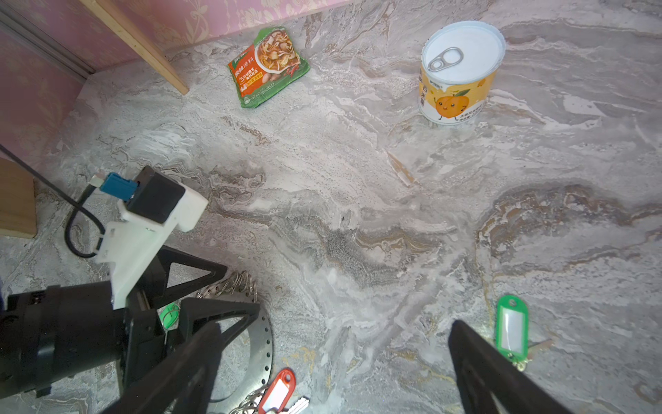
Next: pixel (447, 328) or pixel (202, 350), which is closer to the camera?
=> Pixel (202, 350)
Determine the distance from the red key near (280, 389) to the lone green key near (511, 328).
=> Approximately 222 mm
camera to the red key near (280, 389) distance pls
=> Approximately 234 mm
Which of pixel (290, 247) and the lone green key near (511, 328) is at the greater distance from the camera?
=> Pixel (290, 247)
